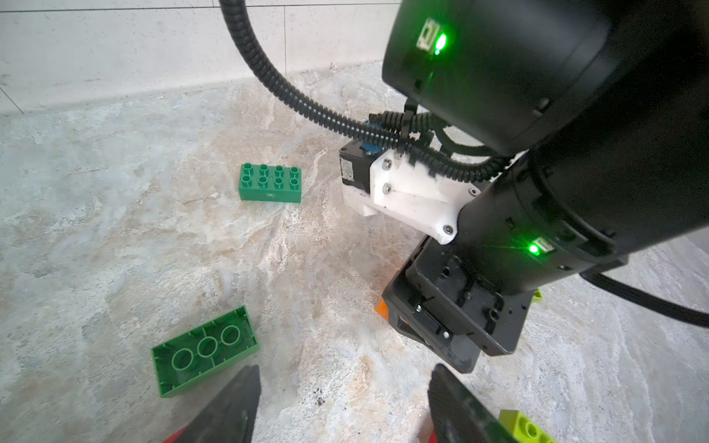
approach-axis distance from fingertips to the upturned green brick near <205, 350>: 6 cm
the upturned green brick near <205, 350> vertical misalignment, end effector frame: Down 6 cm
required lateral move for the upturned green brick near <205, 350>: Left
